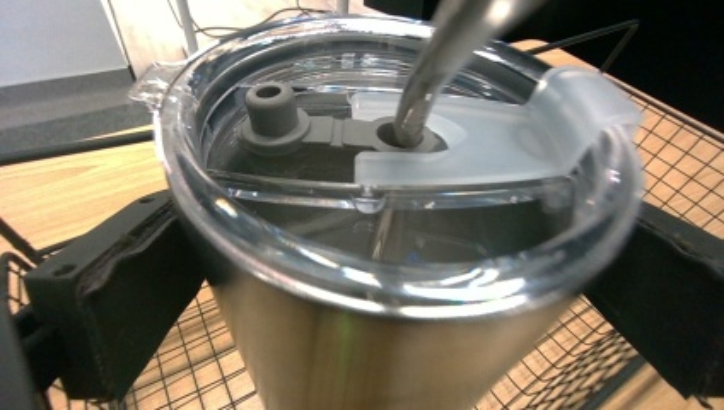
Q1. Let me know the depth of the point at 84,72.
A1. Around 55.1 inches

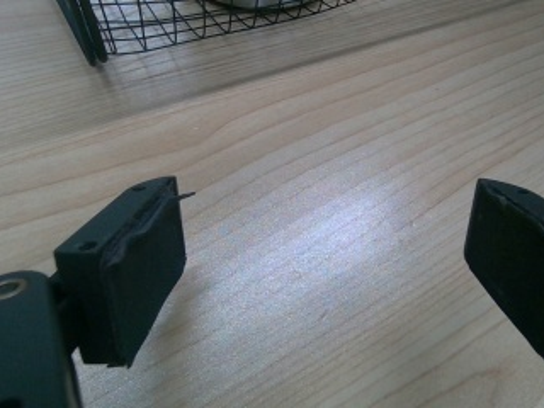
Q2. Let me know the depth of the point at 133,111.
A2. Around 6.1 inches

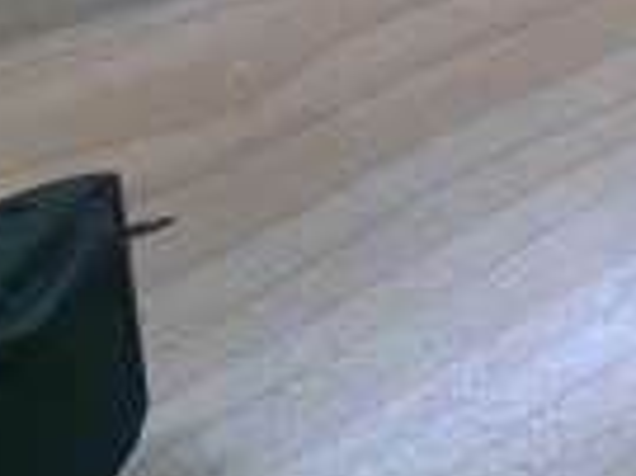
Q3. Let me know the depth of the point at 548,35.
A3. Around 6.3 inches

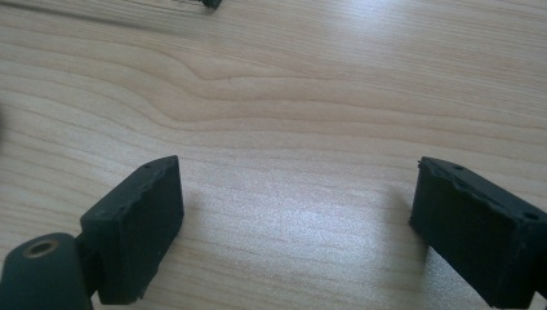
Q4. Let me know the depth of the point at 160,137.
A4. Around 4.7 inches

